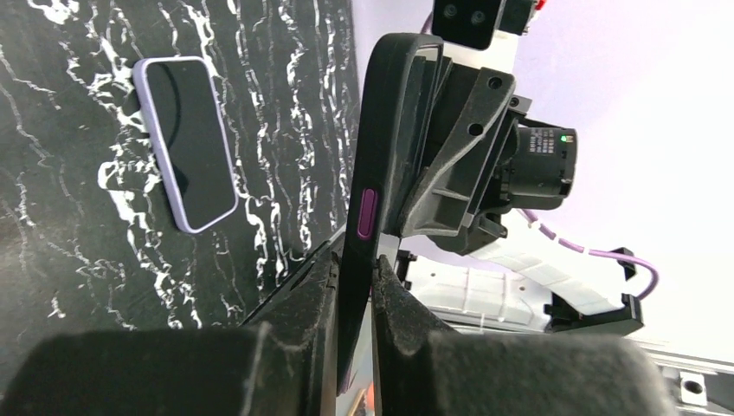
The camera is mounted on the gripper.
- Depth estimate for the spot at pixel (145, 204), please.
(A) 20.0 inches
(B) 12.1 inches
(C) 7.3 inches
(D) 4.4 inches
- B
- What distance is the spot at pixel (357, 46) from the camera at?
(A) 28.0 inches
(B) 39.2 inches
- A
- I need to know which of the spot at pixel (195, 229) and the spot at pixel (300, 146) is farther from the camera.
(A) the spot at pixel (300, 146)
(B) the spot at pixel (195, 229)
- A
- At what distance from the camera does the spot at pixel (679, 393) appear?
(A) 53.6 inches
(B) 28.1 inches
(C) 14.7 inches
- B
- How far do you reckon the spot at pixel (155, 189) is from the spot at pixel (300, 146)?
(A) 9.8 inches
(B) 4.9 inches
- A
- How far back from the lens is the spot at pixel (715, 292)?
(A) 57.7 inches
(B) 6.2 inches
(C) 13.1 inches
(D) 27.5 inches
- D
